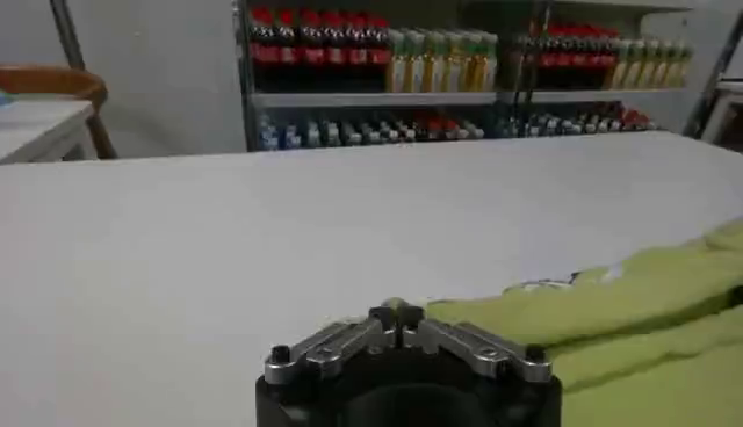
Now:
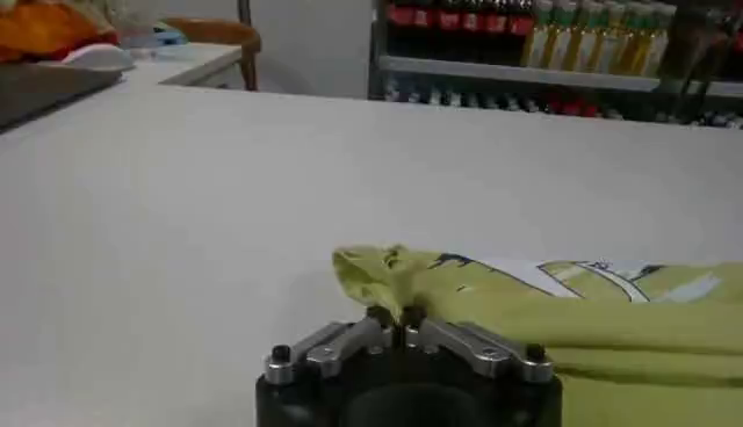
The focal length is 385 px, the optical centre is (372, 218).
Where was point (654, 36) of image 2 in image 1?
[486, 59]
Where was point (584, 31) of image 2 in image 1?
[433, 58]
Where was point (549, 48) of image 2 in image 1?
[408, 74]
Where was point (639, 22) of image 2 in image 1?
[473, 48]
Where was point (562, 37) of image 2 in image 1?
[416, 64]
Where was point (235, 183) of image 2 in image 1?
[164, 279]
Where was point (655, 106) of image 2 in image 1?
[496, 113]
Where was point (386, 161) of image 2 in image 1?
[316, 218]
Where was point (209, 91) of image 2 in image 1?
[77, 164]
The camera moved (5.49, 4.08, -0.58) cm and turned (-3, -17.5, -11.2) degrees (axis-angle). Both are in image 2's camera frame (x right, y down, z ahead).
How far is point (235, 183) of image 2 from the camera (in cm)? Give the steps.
Same point in image 1: (164, 279)
Lens distortion: small
Corrected for the turn = (164, 279) rotated by (3, 17.5, 11.2) degrees = (293, 227)
Disparity in x = 293 - 235 = 58 px
Pixels from centre = 293 - 372 = -79 px
Depth = (focal length × move right - pixels from centre × move ahead) / disparity = (385 × 5.49 - (-79) × (-0.58)) / 58 = (2113.65 - 45.82) / 58 = 2067.83 / 58 = 35.7 cm
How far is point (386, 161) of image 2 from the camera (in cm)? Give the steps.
Same point in image 1: (316, 218)
Lens distortion: small
Corrected for the turn = (316, 218) rotated by (3, 17.5, 11.2) degrees = (437, 198)
Disparity in x = 437 - 386 = 51 px
Pixels from centre = 437 - 372 = 65 px
Depth = (focal length × move right - pixels from centre × move ahead) / disparity = (385 × 5.49 - 65 × (-0.58)) / 51 = (2113.65 - (-37.7)) / 51 = 2151.35 / 51 = 42.2 cm
